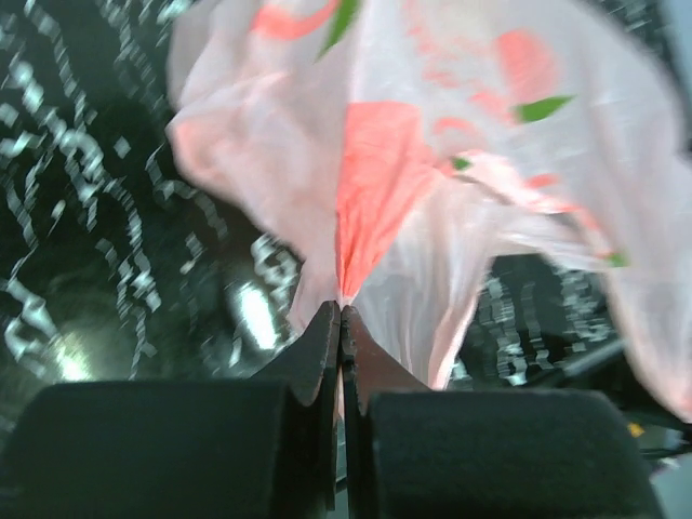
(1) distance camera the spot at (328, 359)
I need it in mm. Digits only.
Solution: 95
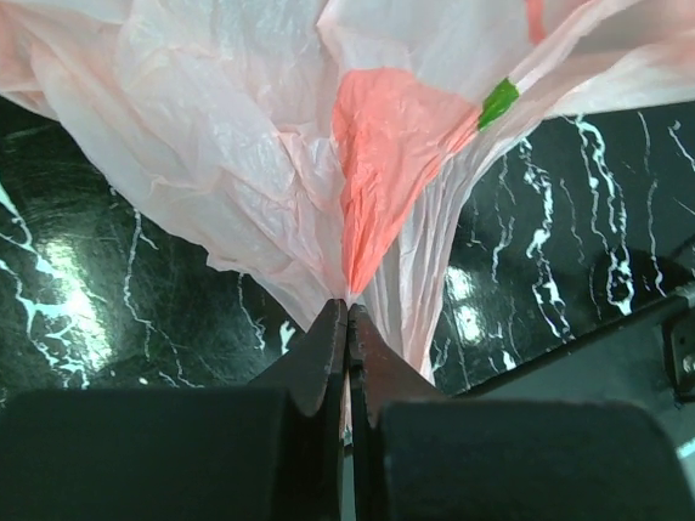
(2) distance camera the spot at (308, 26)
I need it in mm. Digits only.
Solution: 186
